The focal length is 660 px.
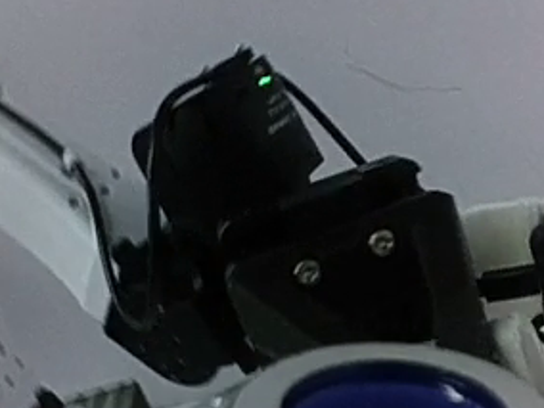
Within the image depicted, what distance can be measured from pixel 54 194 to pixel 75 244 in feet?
0.096

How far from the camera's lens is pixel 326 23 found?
24.49 inches

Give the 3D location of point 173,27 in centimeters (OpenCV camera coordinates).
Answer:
(-9.6, -16.9, 61.9)

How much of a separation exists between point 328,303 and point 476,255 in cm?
6.6

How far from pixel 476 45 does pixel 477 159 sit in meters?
0.122

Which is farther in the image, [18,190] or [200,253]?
[18,190]

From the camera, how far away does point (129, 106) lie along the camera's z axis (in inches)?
25.24

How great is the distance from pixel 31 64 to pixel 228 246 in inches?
19.73

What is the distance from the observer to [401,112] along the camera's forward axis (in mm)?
652

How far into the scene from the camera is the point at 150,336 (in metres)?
0.305

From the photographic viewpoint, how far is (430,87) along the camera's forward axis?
644mm

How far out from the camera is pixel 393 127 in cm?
65.7

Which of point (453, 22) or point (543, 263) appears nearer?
point (543, 263)

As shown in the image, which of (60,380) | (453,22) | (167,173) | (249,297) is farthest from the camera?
(60,380)

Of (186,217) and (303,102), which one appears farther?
(303,102)

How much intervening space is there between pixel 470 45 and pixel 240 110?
0.436 m

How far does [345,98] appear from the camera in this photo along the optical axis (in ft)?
2.121

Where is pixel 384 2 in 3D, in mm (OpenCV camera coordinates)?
(104, -196, 616)

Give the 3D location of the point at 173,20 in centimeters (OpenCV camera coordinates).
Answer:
(-9.6, -17.6, 61.6)

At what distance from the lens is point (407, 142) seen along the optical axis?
0.663m

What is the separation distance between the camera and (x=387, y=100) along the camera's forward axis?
648 mm

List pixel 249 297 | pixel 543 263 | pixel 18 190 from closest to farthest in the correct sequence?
pixel 249 297 < pixel 543 263 < pixel 18 190

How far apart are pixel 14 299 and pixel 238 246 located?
59.6 centimetres
